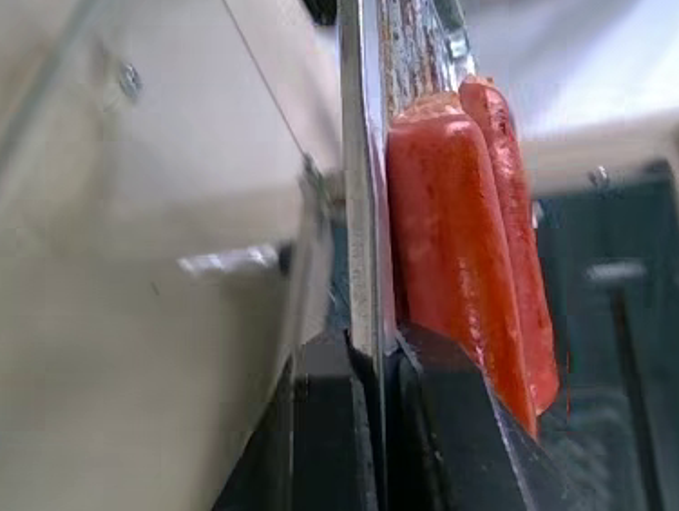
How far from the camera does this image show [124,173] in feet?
0.837

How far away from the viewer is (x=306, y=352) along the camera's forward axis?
85mm

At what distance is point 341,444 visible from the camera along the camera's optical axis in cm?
6.5

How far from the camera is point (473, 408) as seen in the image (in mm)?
69

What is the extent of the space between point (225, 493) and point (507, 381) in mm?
53

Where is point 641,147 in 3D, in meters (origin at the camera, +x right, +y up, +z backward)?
(0.114, 0.041, -0.274)

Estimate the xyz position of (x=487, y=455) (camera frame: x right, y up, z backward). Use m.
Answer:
(0.013, -0.018, -0.063)

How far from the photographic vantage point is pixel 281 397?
0.074m

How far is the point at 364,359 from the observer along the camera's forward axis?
85mm

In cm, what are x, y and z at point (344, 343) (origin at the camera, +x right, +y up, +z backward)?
(0.1, -1.1, -8.9)

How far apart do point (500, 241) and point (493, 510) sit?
0.188 feet

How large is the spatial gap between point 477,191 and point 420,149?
11 millimetres

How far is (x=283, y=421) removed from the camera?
0.069m

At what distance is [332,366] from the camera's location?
7.8 cm

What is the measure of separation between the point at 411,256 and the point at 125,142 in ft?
0.582

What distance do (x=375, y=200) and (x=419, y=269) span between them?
0.014m

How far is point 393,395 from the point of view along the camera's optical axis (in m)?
0.081
